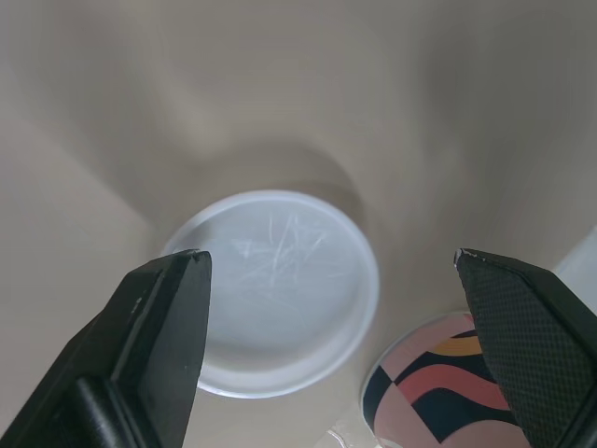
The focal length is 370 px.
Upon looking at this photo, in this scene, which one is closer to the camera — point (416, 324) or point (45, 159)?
point (45, 159)

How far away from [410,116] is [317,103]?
3.2 cm

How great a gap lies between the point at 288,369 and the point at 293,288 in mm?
34

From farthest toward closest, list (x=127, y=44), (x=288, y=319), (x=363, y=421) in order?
(x=363, y=421) → (x=288, y=319) → (x=127, y=44)

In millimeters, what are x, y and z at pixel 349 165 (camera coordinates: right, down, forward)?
(16, -19, 117)

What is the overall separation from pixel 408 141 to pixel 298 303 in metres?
0.066

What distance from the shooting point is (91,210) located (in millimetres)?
100

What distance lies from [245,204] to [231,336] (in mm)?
47

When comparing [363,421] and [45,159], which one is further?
[363,421]

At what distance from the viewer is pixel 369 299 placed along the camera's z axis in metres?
0.135

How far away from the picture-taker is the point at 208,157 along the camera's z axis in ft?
0.338

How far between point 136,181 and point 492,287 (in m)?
0.094

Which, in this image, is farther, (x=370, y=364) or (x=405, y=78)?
(x=370, y=364)

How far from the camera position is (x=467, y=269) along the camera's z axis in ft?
0.318

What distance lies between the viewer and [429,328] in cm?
15.9

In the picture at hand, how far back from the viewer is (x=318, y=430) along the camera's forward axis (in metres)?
0.165

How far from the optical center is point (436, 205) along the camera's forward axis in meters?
0.133

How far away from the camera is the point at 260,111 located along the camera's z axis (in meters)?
0.103

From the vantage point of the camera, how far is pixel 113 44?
0.287ft

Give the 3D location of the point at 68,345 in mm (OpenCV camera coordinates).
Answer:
(-38, 20, 59)

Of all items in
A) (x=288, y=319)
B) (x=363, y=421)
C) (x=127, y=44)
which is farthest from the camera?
(x=363, y=421)

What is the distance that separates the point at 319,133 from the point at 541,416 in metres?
0.086

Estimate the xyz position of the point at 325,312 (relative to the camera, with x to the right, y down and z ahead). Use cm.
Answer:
(0.9, 3.1, 13.1)
